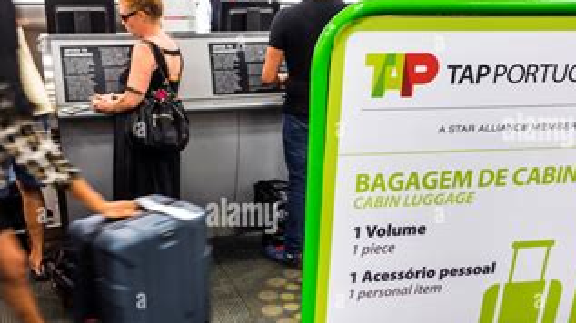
The black shoulder bag at (158, 115) — real length? Answer in meters. Just the number.
0.43
Do you think the black rolling suitcase at (142, 302) or the black shoulder bag at (158, 115) is closer to the camera?
black rolling suitcase
Looking at the picture, what's the actual width of the black shoulder bag at (158, 115)? Answer in meters. Just the number.
0.24
What depth would a depth sensor at the camera report for the computer monitor at (80, 15)? Answer in meters. Just the number.
3.75
